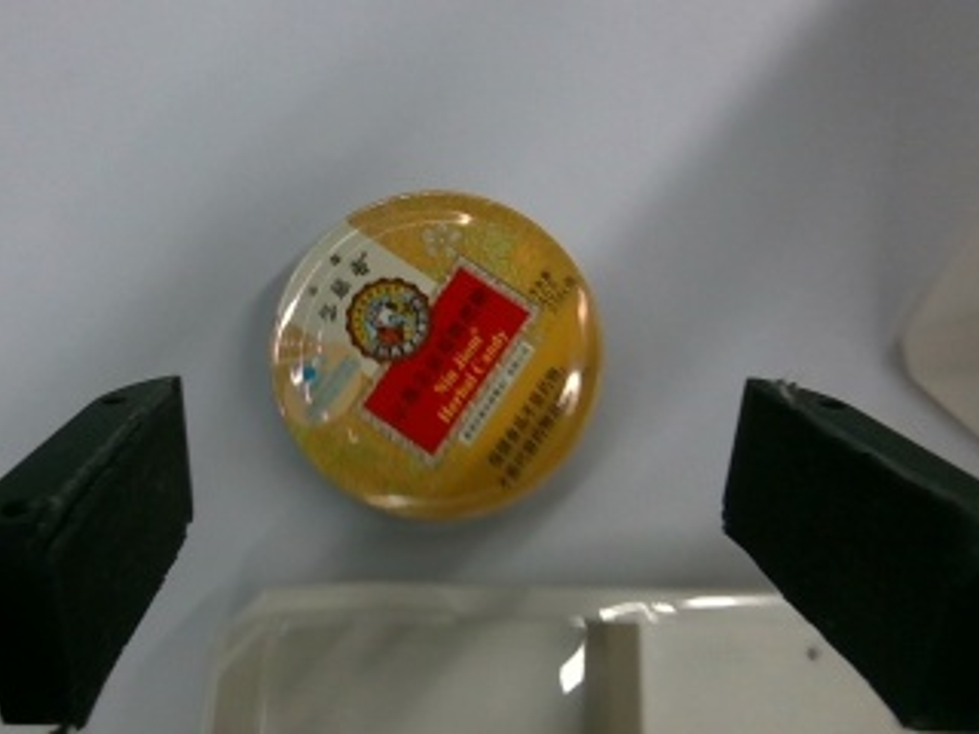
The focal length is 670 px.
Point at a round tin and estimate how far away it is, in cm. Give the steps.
Pixel: (435, 353)
Edge pixels: (321, 471), (553, 240)
Span in pixels = √((553 − 321)² + (471 − 240)²) = 327 px
True span ≈ 7.0 cm
Distance from the camera = focal length × true span / span in pixels = 670 × 7.0 / 327 = 14.3 cm
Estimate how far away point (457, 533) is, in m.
0.16
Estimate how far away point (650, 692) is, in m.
0.16
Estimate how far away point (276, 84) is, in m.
0.18
